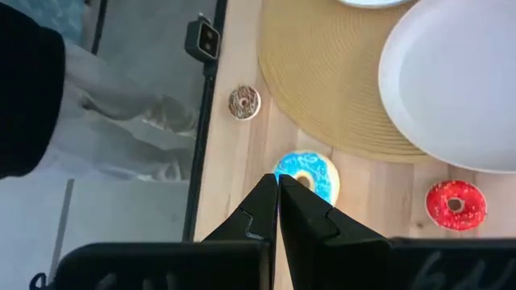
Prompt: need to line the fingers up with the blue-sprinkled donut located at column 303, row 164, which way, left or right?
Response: Right.

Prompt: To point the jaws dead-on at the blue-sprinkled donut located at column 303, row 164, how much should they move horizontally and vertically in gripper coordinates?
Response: 1.7 in right, then 2.8 in down.

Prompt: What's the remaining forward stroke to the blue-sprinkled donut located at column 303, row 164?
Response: 7.1 in.

